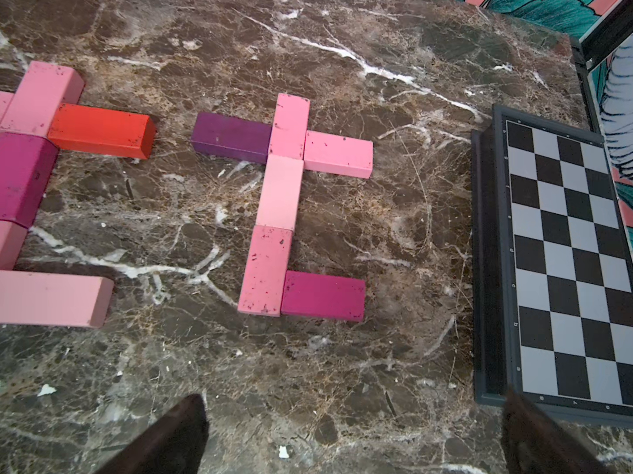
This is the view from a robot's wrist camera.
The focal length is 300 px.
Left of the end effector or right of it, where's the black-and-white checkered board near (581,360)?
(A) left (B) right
B
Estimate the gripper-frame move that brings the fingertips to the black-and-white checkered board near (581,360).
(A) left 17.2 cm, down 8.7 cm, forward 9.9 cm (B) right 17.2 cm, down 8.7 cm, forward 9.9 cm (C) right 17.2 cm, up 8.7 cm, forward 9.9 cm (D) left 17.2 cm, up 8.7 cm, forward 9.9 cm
B
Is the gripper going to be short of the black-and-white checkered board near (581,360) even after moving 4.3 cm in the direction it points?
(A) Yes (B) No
A
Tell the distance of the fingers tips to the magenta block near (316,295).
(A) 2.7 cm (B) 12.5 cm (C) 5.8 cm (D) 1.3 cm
B
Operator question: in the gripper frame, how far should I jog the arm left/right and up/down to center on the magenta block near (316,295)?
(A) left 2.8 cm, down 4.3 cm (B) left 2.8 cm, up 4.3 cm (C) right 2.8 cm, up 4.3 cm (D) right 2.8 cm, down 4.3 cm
A
